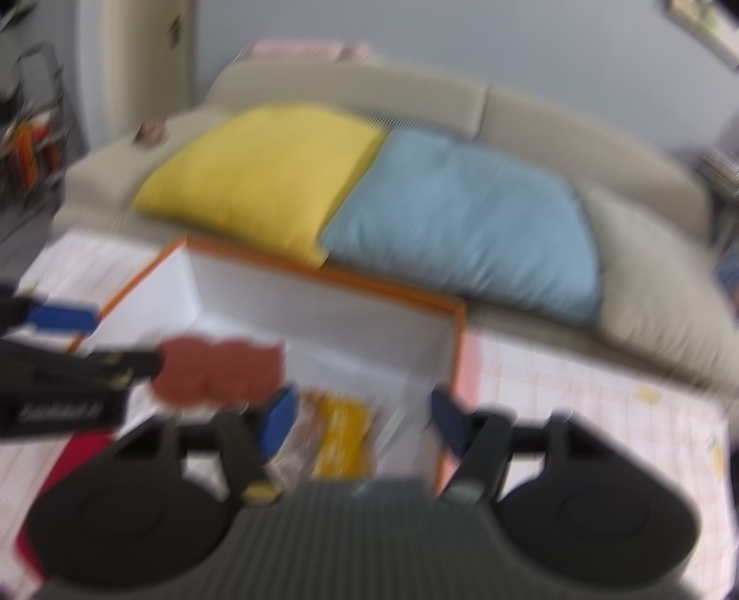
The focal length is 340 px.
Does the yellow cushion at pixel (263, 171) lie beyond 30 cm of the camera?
Yes.

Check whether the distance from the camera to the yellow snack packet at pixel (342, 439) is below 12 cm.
No.

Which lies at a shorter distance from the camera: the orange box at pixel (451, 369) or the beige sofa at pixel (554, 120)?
orange box

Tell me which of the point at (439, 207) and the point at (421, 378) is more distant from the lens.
point at (439, 207)

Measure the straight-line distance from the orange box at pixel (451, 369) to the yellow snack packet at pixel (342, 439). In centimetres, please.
9.4

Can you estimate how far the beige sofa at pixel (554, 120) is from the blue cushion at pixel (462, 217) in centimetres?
72.9

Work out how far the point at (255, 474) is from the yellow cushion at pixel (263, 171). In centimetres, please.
50.5

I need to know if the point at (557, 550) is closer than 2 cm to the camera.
No.

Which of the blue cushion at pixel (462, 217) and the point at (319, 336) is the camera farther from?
blue cushion at pixel (462, 217)

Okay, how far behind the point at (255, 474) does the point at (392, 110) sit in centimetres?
85.2

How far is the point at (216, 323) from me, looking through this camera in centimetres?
38.5

